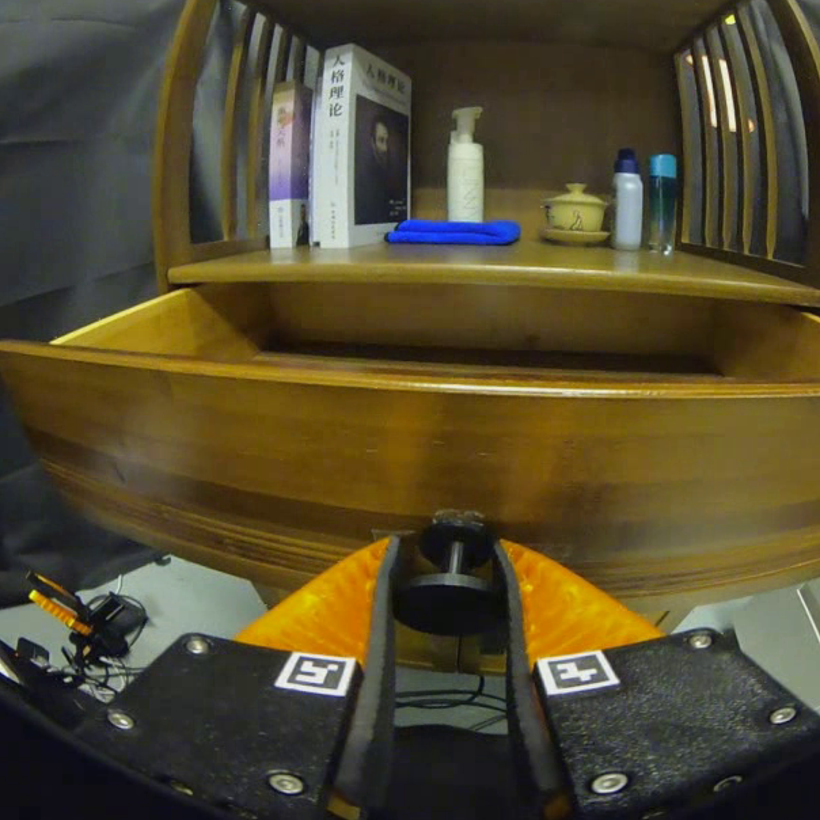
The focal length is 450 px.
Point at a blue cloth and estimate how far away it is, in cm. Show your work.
Position in the image: (452, 232)
Endpoints: (391, 231), (520, 233)
Size in pixels = √((520 − 391)² + (233 − 231)²) = 129 px
Physical size ≈ 14.4 cm
Distance = focal length × physical size / size in pixels = 450 × 14.4 / 129 = 50.2 cm
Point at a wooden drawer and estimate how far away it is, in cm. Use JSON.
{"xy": [488, 450], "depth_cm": 14.0}
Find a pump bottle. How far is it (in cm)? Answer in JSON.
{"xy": [466, 164], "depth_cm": 47.9}
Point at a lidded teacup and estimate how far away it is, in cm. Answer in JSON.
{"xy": [576, 211], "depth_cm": 46.3}
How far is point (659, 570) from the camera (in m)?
0.15
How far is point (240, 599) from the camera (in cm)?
75.4
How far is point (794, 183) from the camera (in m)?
0.28
